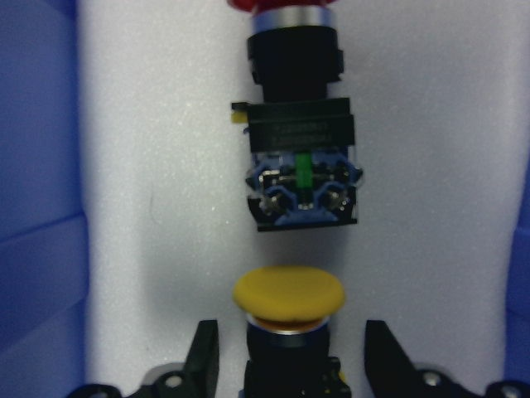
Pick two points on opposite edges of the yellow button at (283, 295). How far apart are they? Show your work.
Real span: about 3.9 cm
Endpoints: (232, 295), (344, 295)
Apparent span = 344 - 232 = 112 px
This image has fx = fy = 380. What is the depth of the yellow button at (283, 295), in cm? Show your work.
Depth = focal length * real span / apparent span = 380 * 3.9 / 112 = 13.2 cm
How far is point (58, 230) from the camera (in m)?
0.13
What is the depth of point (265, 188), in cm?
12.1
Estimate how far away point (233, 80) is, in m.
0.14
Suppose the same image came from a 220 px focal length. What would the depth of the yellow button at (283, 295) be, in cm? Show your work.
Depth = focal length * real span / apparent span = 220 * 3.9 / 112 = 7.7 cm
